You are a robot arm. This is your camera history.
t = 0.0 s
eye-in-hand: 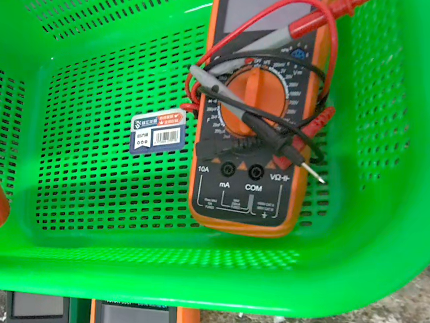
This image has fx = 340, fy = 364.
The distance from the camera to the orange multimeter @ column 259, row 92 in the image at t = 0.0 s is 23.3 cm.
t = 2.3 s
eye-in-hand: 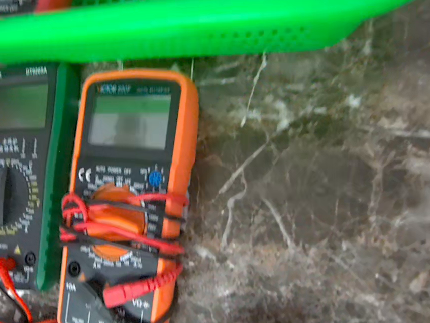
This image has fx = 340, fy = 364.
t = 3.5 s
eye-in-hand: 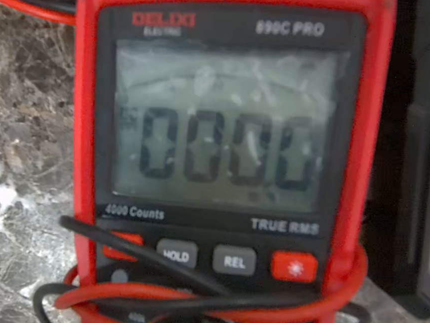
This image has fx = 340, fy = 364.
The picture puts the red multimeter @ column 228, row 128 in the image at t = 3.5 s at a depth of 8.4 cm.
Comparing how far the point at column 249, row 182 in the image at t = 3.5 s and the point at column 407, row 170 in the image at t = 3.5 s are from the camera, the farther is the point at column 407, row 170 in the image at t = 3.5 s.
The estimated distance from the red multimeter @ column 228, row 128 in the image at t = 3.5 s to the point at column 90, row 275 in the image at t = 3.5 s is 5.2 cm.
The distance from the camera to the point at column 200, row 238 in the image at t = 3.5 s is 8.5 cm.
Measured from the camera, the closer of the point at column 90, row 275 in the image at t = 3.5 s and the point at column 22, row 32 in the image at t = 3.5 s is the point at column 90, row 275 in the image at t = 3.5 s.
